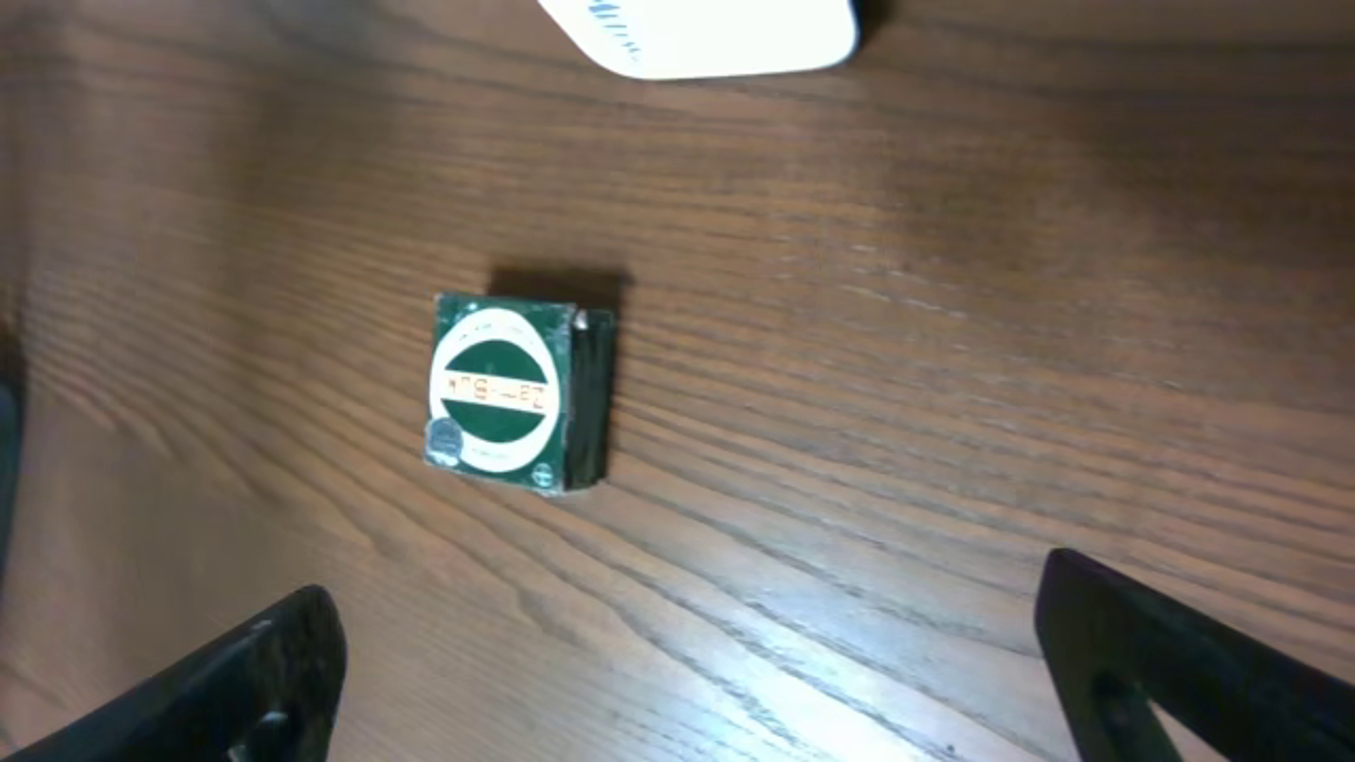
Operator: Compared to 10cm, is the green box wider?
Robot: no
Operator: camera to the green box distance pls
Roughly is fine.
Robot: about 23cm
